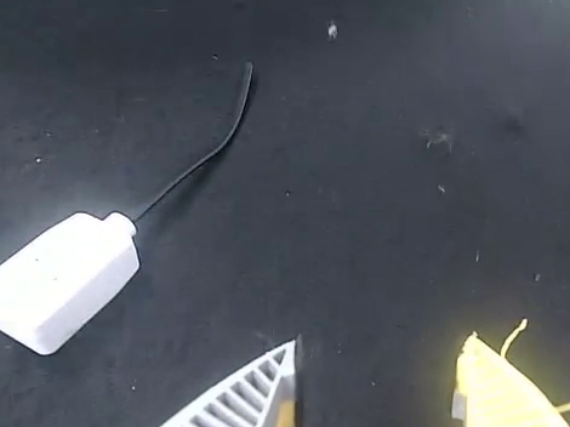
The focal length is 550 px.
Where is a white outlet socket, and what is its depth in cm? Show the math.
Position in the image: (60, 279)
Endpoints: (33, 240), (97, 312)
Size in pixels = √((97 − 33)² + (312 − 240)²) = 96 px
True size ≈ 3.3 cm
Distance from the camera = focal length × true size ÷ size in pixels = 550 × 3.3 ÷ 96 = 18.9 cm
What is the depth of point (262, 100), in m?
0.288
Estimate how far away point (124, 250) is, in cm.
21.1
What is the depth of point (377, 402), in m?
0.192
